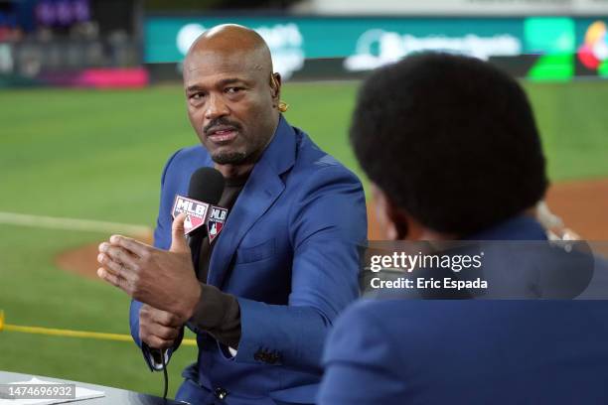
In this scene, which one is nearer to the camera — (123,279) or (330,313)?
(123,279)

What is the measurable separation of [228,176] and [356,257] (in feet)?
2.86

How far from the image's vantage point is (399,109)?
3223 millimetres

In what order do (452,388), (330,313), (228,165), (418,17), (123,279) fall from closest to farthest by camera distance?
(452,388) → (123,279) → (330,313) → (228,165) → (418,17)

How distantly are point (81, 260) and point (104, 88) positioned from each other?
106 ft

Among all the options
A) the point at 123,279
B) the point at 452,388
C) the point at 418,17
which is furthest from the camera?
the point at 418,17

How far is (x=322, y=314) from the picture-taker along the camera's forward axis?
5617 millimetres

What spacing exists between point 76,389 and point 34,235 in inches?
656

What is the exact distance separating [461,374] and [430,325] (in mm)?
91

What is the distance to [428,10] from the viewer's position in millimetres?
58437

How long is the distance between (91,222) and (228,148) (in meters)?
16.9

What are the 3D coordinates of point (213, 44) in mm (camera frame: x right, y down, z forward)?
(-294, -513, 6559)

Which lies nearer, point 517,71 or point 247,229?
point 247,229

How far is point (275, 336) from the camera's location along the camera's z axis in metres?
5.45

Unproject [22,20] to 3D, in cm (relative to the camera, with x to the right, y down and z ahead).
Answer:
(-886, -573, 6366)

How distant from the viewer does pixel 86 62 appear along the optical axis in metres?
51.3

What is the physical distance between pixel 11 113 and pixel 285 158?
36.8 meters

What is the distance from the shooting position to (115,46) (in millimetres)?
51312

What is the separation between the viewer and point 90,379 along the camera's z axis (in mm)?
12383

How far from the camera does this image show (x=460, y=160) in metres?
3.12

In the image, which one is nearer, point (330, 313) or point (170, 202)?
point (330, 313)

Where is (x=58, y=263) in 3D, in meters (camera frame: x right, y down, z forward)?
(-2.36, 0.59, 19.42)

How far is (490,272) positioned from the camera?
11.6 ft
